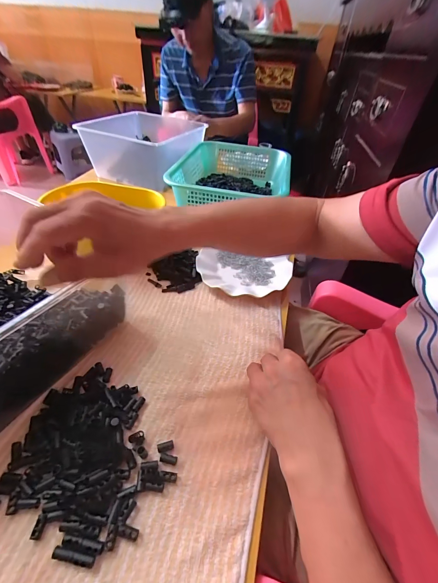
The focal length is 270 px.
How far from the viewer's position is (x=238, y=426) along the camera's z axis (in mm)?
322

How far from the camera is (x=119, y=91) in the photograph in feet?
6.977

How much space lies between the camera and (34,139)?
202.9 centimetres

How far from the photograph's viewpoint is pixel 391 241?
1.000ft

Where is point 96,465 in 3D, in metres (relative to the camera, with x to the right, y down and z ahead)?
(-0.127, 0.180, 0.278)

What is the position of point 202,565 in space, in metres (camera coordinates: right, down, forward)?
(-0.015, 0.243, 0.239)

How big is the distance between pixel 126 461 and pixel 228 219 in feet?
0.966

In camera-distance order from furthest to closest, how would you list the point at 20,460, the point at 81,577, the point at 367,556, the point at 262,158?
the point at 262,158
the point at 20,460
the point at 81,577
the point at 367,556

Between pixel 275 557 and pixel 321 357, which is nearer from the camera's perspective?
pixel 275 557

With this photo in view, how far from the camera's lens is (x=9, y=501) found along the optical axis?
260 millimetres

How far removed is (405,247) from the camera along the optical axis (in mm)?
298

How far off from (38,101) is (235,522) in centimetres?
280.1

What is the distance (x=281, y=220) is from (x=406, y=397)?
23.8cm

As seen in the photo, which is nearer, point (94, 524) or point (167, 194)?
point (94, 524)

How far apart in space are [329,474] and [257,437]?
9.0 cm

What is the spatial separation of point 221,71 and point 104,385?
57.23 inches

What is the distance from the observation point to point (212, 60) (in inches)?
47.82

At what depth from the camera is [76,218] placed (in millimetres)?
214

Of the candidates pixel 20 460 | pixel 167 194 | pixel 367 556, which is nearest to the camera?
pixel 367 556

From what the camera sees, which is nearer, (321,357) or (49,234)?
(49,234)

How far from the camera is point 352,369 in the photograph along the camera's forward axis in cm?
30.3

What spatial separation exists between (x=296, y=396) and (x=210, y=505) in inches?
5.48

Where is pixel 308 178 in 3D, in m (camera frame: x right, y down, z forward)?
(0.575, -0.723, 1.727)
